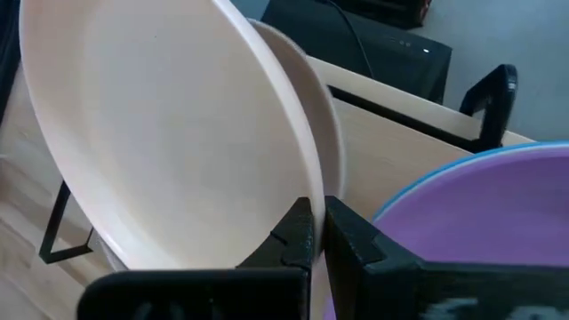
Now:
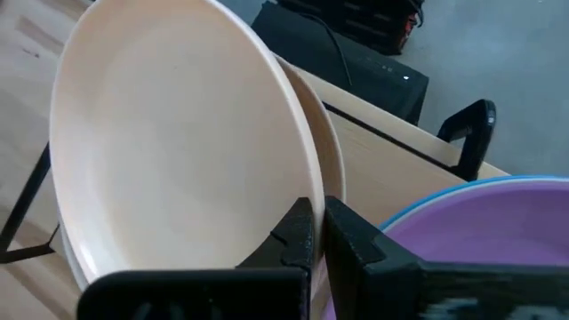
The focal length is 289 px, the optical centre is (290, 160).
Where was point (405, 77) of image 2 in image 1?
[426, 50]
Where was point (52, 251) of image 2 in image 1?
[91, 250]
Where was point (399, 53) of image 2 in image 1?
[420, 25]
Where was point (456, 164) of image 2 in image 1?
[477, 136]
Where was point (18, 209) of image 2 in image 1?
[55, 213]
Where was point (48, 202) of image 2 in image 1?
hidden
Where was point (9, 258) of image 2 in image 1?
[54, 257]
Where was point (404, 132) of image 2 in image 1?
[420, 109]
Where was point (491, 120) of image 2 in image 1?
[511, 86]
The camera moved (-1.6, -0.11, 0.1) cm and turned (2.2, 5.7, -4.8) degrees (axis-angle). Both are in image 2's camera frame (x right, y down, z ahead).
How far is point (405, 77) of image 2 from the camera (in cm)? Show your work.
Match in image 1: (426, 50)
Lens distortion: small
With the camera's turn undone = (426, 50) rotated by (-2.2, -5.7, 4.8) degrees = (399, 77)
Parallax in x = 399 - 405 = -6 px, too small to triangulate
Depth ≈ 66.9 cm
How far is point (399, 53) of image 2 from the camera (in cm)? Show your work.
Match in image 1: (420, 25)
Lens distortion: small
With the camera's turn undone = (420, 25) rotated by (-2.2, -5.7, 4.8) degrees = (395, 53)
Parallax in x = 395 - 399 = -4 px, too small to triangulate
Depth ≈ 110.0 cm
